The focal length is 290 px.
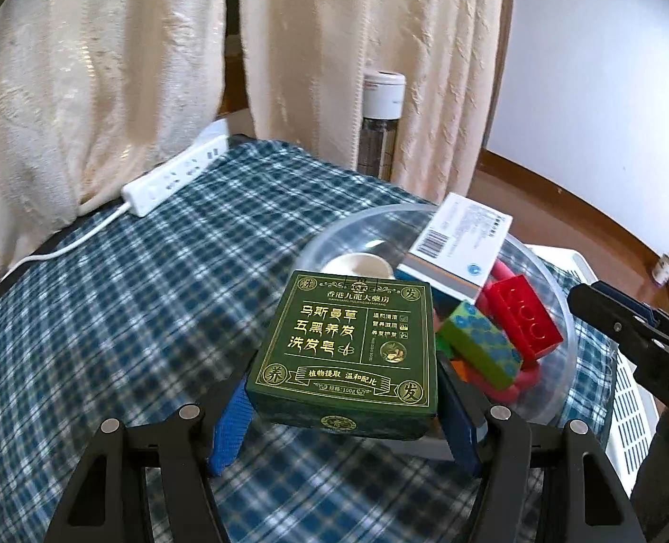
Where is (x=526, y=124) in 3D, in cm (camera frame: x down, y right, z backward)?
(-118.5, 151.3, -173.4)

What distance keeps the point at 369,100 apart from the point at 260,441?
0.58 m

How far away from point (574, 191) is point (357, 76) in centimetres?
235.8

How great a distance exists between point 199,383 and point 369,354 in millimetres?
140

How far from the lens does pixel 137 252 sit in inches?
10.71

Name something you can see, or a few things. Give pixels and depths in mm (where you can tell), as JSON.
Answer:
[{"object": "clear plastic bowl", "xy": [552, 283]}, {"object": "dark green box", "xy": [348, 349], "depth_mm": 103}, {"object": "green brick", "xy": [481, 351], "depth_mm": 152}, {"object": "white power strip", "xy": [177, 176], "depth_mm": 353}]

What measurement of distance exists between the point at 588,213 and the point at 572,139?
0.64m

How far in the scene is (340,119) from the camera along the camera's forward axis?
49.2cm

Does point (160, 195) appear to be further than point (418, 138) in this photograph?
No

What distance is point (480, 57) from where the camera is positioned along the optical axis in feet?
2.82

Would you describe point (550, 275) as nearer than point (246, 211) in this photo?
Yes

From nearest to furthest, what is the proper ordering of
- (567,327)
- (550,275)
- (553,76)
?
(567,327) → (550,275) → (553,76)

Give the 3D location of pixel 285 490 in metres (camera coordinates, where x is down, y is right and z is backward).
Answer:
(0.125, -0.030, -0.132)

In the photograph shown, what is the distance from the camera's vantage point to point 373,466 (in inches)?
5.62

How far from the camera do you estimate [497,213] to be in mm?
224

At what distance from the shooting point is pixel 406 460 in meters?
0.14

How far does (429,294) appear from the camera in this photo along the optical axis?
12.2 centimetres

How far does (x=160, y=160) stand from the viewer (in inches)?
12.55
